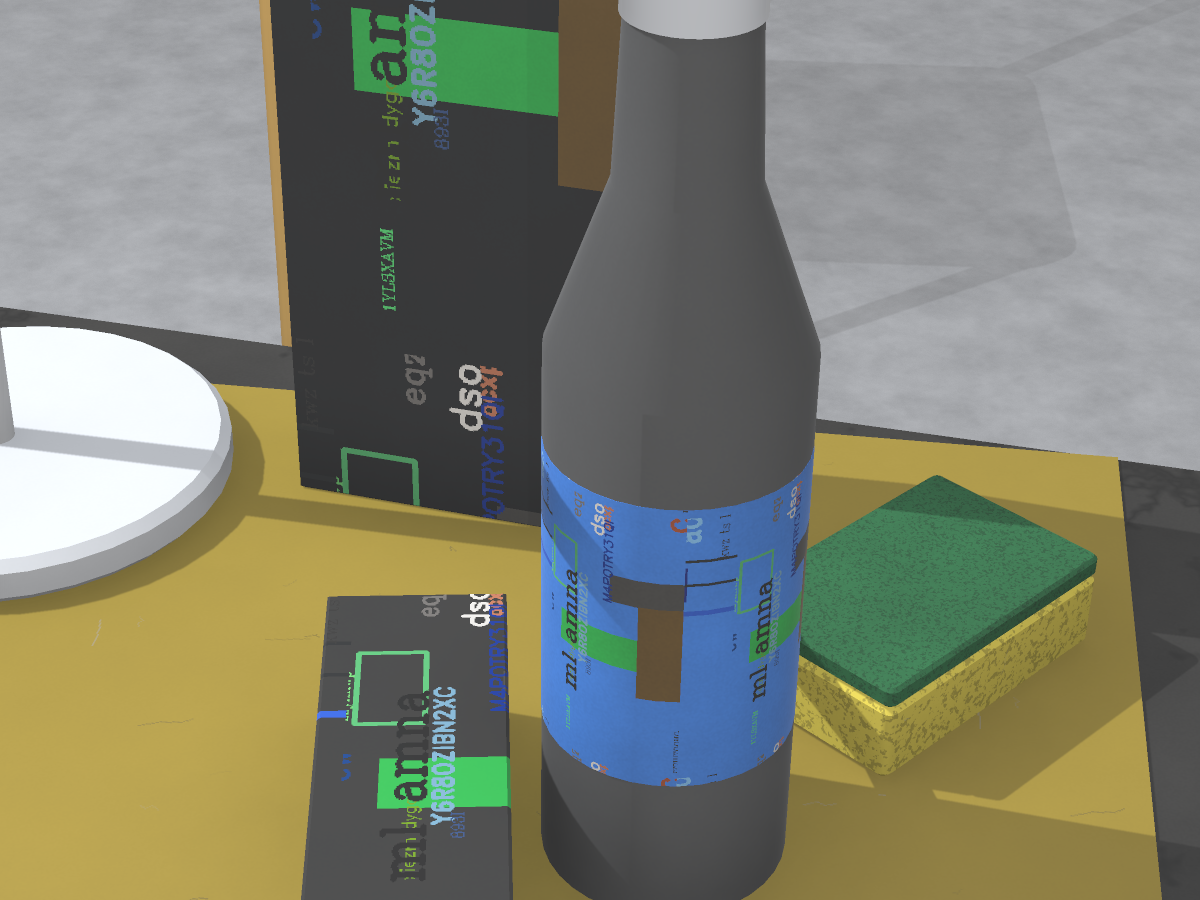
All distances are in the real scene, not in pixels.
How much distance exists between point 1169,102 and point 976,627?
7.686 feet

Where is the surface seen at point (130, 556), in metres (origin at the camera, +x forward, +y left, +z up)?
(0.668, 0.133, -0.030)

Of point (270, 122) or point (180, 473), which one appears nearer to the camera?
point (180, 473)

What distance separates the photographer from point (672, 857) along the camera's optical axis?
54.6 cm

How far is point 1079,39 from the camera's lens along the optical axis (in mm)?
2989

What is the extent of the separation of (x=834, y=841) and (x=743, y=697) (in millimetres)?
71

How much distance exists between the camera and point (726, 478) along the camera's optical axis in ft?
1.613

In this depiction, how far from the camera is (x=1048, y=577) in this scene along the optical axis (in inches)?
24.60

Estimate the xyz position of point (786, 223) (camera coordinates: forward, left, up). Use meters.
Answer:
(2.540, -0.201, 0.244)

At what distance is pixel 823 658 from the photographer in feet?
1.956

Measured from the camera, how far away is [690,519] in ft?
1.625

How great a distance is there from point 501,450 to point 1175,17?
255.9cm

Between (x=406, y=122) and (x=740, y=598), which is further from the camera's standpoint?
(x=406, y=122)

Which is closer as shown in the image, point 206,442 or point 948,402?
point 206,442

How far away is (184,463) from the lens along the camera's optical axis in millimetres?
694

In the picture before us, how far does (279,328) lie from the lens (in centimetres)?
233.0

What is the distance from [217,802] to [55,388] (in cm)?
19.1
